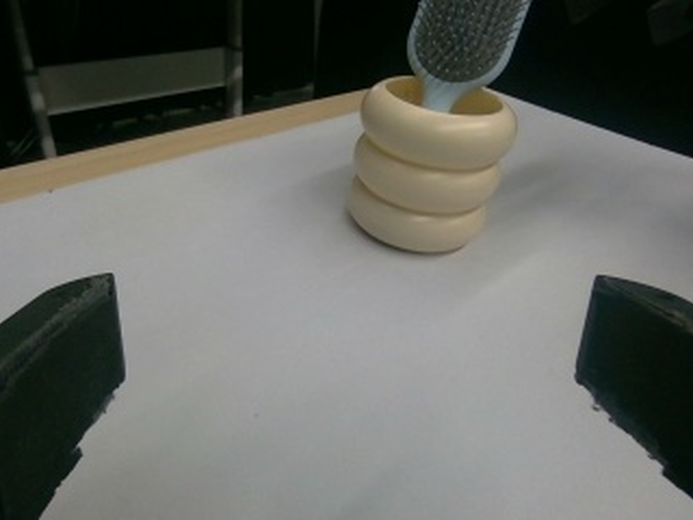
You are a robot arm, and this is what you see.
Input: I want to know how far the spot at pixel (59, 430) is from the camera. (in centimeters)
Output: Maybe 6.4 cm.
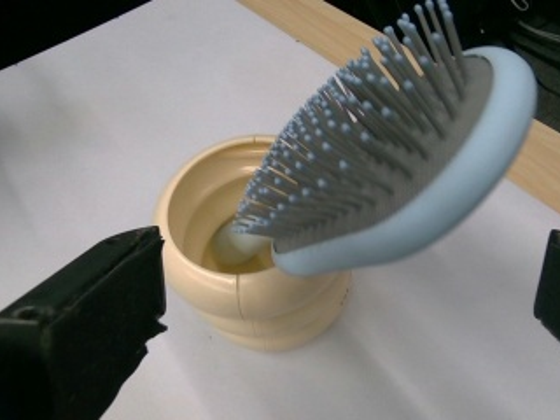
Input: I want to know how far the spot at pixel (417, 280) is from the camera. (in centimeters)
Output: Maybe 25.2 cm.
